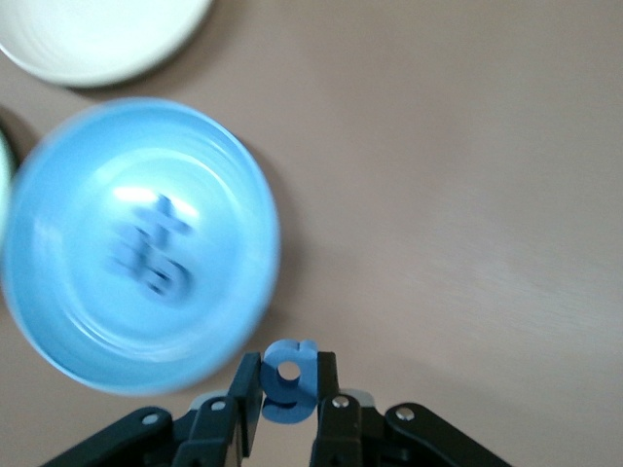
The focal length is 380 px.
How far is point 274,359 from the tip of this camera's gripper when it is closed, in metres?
0.024

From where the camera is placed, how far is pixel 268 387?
143 mm

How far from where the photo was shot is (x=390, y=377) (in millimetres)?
242

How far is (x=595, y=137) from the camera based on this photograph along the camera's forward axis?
240 millimetres

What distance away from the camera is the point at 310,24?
0.267 meters

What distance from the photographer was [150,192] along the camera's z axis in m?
0.263

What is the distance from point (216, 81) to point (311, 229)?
12.8 centimetres

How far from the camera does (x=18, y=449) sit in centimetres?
26.5

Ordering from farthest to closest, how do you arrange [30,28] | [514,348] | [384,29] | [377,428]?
1. [30,28]
2. [384,29]
3. [514,348]
4. [377,428]

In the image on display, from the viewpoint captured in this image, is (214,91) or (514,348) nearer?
(514,348)

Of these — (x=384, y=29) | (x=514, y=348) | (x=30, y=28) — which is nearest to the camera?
(x=514, y=348)

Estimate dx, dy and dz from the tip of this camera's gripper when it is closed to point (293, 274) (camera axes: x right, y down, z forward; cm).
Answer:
(-0.3, -3.3, 9.0)

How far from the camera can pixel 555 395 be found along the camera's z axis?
0.760 feet

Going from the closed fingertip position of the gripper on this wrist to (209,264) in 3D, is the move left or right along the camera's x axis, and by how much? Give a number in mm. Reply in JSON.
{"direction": "left", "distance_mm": 59}

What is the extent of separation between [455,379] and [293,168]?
17.4 cm

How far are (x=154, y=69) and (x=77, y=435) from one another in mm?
269

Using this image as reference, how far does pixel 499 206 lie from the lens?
9.58 inches

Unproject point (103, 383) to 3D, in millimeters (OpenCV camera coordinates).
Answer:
(-132, 94, 235)

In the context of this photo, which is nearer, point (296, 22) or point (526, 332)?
point (526, 332)

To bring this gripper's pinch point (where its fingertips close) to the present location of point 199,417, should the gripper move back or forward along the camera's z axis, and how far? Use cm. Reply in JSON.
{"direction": "back", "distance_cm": 5.3}

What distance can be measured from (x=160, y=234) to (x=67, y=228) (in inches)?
2.82

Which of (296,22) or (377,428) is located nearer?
(377,428)

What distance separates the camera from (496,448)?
0.760 ft

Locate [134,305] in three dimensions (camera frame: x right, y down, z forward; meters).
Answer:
(-0.123, 0.049, 0.258)

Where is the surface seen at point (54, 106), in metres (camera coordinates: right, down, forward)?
(-0.199, -0.099, 0.286)

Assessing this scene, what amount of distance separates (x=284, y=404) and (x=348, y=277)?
0.115m

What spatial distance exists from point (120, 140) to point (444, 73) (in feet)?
0.750
